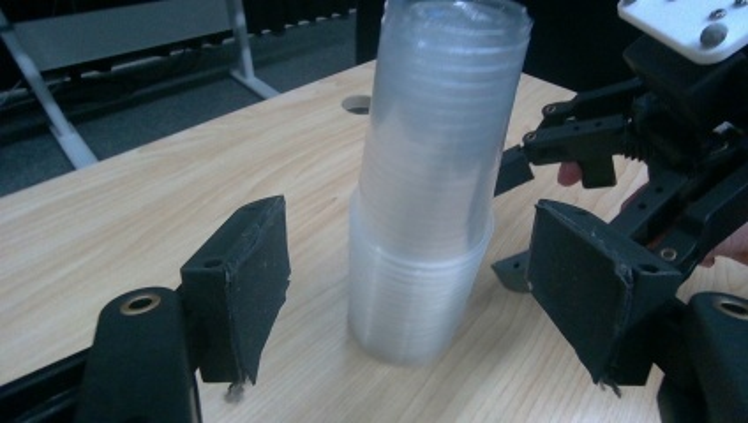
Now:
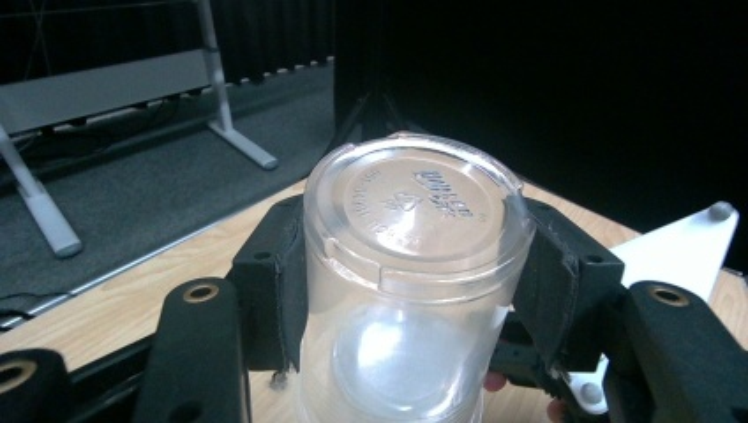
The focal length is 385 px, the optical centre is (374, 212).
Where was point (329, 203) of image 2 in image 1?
moved
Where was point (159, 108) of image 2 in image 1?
[182, 57]
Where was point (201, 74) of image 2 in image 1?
[223, 18]
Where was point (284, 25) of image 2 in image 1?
out of view
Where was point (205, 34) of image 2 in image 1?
out of view
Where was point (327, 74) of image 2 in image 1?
[348, 26]
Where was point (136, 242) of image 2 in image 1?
hidden
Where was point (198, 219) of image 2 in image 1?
hidden
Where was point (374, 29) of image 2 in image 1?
out of view
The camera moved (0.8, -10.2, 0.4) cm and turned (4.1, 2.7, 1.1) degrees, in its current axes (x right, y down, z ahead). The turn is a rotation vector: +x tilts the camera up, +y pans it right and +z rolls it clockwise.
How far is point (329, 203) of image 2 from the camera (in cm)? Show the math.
In image 1: it moved, so can't triangulate
Depth by eye: about 8.5 cm
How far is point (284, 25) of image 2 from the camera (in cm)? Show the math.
In image 1: out of view, so can't triangulate
Depth by eye: about 226.5 cm
